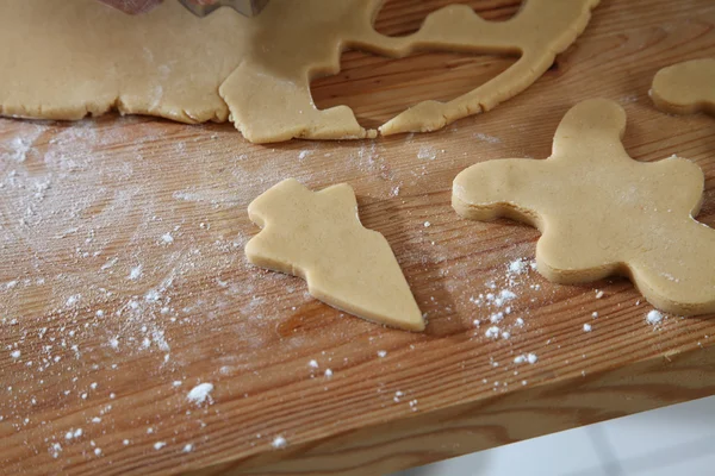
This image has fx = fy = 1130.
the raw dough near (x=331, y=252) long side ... 0.072 meters
